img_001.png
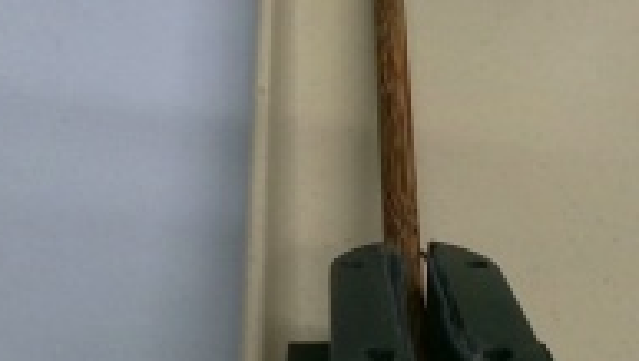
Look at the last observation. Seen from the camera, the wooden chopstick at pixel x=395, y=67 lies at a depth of 6.0 inches.
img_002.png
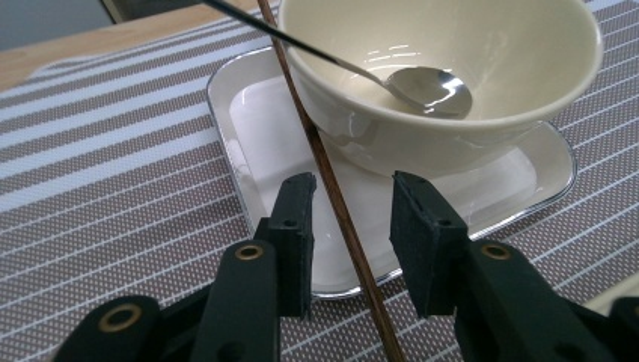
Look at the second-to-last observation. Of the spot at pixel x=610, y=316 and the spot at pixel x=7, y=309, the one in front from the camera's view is the spot at pixel x=7, y=309.
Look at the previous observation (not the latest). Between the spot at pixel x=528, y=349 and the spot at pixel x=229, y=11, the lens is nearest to the spot at pixel x=528, y=349.
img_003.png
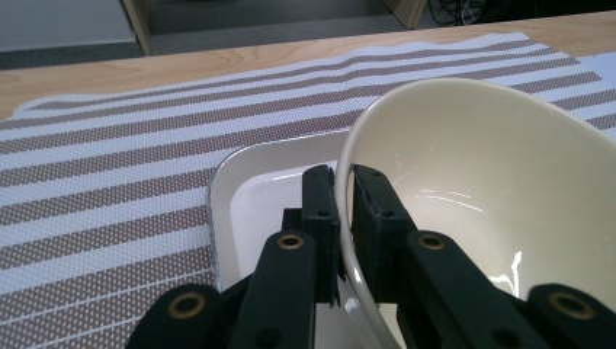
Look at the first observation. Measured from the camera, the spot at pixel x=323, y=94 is 5.9 inches away.
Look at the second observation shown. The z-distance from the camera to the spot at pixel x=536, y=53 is 5.7 inches.
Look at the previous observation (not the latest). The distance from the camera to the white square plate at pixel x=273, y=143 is 7.0 inches.
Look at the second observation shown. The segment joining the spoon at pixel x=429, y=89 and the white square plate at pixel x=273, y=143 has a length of 3.5 inches.
